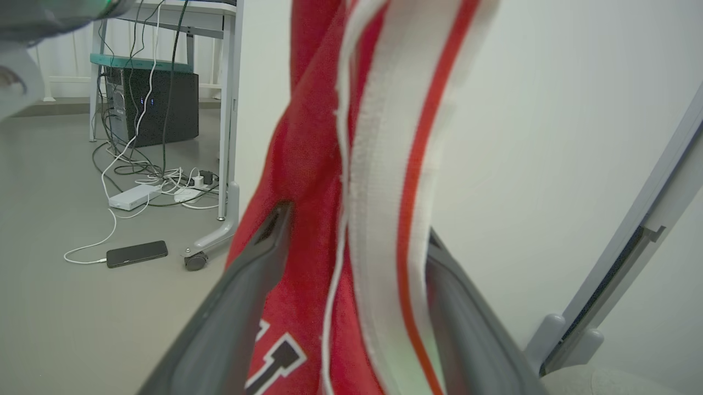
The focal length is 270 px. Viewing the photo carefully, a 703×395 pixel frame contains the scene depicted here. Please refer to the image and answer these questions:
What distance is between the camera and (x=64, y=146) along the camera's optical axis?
1.49 m

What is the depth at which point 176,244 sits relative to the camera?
0.93 metres

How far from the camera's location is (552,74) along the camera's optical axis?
47.6cm

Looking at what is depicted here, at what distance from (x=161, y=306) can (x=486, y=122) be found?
911mm

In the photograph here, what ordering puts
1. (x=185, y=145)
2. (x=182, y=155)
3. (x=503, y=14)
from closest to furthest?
(x=503, y=14) → (x=182, y=155) → (x=185, y=145)

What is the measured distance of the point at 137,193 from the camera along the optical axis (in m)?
1.14

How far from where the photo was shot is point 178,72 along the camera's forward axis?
1783 millimetres

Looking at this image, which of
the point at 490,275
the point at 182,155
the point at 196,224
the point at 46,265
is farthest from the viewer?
the point at 182,155

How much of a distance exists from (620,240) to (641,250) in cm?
4.2

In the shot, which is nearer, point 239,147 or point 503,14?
point 503,14

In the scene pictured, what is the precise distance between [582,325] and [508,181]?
14.95 inches

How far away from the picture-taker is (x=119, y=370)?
0.54 m

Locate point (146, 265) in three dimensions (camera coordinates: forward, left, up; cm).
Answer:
(82.1, 62.8, -21.6)

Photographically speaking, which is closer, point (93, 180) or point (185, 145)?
point (93, 180)

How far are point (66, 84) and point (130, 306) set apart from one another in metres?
2.62

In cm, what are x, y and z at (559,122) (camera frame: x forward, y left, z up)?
(49.2, -39.8, 14.1)

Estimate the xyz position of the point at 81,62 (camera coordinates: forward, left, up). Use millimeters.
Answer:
(2192, 2304, 1157)

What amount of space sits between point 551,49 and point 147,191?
1.46m

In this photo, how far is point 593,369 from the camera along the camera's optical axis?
0.37 meters

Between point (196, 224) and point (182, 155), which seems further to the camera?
point (182, 155)

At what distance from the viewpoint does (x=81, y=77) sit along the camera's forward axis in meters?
2.21

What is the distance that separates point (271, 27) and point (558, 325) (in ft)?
3.31

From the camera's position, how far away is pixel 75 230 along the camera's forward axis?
0.90 meters
